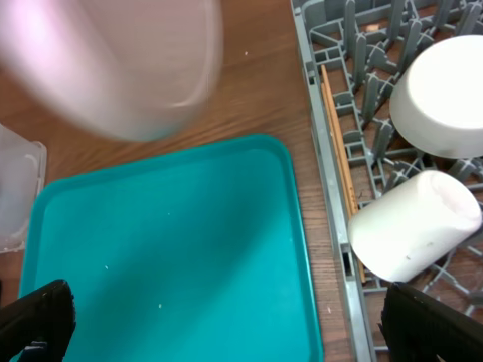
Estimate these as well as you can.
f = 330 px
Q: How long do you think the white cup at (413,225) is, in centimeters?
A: I make the white cup at (413,225) about 9.9 cm.
